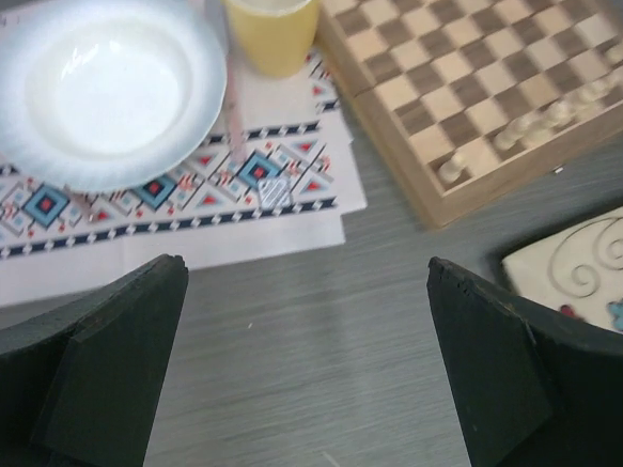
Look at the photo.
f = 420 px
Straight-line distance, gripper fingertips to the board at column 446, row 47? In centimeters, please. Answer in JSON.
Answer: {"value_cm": 33.8}
